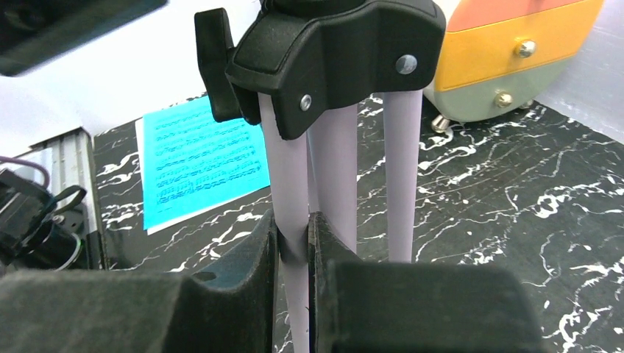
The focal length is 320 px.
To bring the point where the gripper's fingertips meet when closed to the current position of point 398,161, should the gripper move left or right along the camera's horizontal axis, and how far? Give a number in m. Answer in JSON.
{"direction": "right", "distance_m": 0.046}

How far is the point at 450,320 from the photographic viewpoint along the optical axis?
30 mm

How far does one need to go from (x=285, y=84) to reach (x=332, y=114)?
0.108ft

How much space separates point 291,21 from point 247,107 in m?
0.03

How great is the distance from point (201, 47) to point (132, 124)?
593 millimetres

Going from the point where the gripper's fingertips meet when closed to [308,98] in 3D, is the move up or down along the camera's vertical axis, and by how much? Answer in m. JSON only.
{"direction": "up", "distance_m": 0.045}

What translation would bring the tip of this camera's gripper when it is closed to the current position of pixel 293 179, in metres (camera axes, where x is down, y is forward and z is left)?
(-0.018, -0.029, -0.001)

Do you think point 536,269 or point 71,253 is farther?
point 71,253

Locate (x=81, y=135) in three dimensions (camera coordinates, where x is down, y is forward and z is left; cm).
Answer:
(-8.6, 61.8, 45.3)

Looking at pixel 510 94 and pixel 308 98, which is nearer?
pixel 308 98

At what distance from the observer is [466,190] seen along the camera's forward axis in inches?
17.00

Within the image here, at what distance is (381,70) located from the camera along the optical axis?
0.12 metres

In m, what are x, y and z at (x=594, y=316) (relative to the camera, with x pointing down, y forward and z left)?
(0.136, 0.315, -0.281)

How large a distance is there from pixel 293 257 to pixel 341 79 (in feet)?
0.25

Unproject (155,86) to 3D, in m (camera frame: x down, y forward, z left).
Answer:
(-0.187, 0.634, 0.314)

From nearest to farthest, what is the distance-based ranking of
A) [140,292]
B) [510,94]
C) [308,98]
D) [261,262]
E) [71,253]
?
[140,292]
[261,262]
[308,98]
[71,253]
[510,94]

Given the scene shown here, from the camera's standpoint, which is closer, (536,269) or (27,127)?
(536,269)

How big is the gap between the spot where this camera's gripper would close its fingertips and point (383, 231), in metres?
0.28

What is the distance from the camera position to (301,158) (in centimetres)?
12.0

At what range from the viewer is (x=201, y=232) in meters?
0.43

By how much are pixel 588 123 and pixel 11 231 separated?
0.78 m

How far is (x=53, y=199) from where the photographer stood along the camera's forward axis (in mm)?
372

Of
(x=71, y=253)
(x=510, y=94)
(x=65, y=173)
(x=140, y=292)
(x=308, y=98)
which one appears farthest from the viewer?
(x=65, y=173)

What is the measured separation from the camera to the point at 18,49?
0.07 m

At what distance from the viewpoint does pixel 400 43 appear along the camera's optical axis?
0.11 meters

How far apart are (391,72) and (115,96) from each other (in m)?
0.65

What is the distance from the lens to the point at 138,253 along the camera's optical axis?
425 millimetres
